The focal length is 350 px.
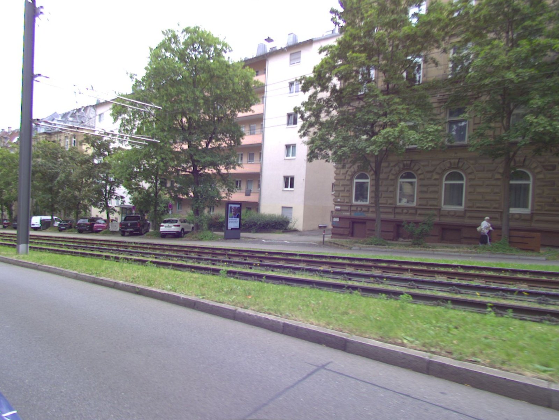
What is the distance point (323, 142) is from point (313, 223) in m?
14.8

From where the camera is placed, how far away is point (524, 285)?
7670 millimetres

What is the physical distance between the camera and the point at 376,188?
23455mm

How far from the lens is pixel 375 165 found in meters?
19.4

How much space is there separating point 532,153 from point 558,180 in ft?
5.62

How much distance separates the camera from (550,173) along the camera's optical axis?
1827 centimetres

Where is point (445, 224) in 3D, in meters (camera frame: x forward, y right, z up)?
(20.80, 9.58, -0.81)

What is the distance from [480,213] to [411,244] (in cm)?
495

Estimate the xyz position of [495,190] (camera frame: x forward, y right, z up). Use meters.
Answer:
(19.56, 11.60, 1.00)

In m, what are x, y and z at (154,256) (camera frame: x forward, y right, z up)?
(12.43, -4.55, -1.63)

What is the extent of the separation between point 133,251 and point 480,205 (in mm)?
18375

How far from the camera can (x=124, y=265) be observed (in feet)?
33.3

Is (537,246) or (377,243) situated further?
(377,243)

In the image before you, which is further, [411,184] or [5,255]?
[411,184]

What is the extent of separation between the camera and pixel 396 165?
22652 mm

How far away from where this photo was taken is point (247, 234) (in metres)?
30.4

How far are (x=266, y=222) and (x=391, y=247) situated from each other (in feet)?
43.0

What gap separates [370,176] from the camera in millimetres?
23700

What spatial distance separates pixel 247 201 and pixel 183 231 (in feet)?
26.7

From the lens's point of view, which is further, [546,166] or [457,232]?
[457,232]

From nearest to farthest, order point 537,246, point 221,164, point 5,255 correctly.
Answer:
point 5,255 → point 537,246 → point 221,164

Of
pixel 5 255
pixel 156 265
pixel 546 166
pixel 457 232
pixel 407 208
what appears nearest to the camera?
pixel 156 265

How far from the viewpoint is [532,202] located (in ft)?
61.6
